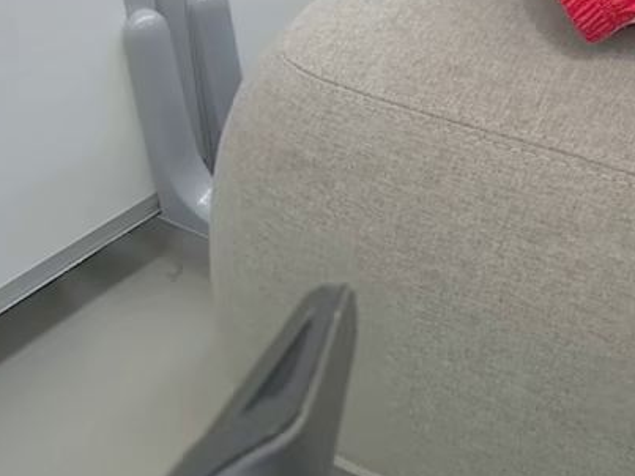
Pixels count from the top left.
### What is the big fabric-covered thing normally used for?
sitting on

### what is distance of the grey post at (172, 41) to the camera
Maybe 26.6 inches.

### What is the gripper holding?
nothing

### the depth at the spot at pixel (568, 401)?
Estimated at 12.2 inches.

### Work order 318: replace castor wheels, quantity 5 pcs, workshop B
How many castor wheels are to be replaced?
The work order calls for 5 castor wheels.

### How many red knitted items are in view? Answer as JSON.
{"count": 1}

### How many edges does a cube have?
A cube has 12 edges.

